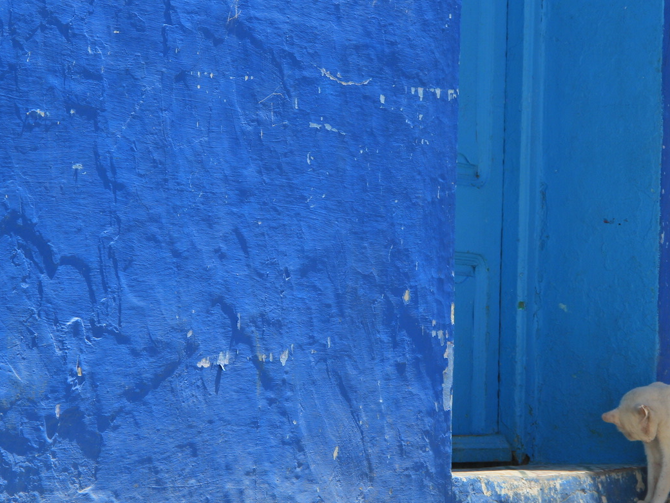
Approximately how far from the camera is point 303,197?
6743 mm

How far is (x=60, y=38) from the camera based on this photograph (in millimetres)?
5755

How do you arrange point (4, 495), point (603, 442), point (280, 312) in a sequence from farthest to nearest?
point (603, 442) → point (280, 312) → point (4, 495)

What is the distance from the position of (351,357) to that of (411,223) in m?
0.62

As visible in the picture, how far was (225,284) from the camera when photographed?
20.9 feet

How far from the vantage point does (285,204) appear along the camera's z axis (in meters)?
6.65

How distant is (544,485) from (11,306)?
3.25 metres

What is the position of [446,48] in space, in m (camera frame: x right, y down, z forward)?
(0.42, -0.76, 7.62)

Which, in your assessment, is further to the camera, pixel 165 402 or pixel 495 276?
pixel 495 276

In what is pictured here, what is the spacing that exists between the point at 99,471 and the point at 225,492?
626 mm

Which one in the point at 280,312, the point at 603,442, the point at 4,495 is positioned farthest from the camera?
the point at 603,442

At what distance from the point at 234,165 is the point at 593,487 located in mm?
2932

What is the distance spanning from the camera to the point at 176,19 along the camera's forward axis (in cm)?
620

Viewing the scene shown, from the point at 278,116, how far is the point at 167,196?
0.67m

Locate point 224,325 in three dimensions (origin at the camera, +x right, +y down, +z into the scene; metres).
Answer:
(-0.34, 0.23, 6.35)

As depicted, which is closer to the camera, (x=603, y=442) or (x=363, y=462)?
(x=363, y=462)

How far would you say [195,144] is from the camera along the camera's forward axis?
20.5 ft

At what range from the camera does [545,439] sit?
9.59 m

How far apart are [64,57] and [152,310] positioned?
0.80m

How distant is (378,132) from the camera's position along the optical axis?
23.5ft

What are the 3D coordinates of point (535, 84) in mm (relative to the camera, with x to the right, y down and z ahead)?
(963, -800, 9800)

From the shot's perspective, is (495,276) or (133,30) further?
(495,276)

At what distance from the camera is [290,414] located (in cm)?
663
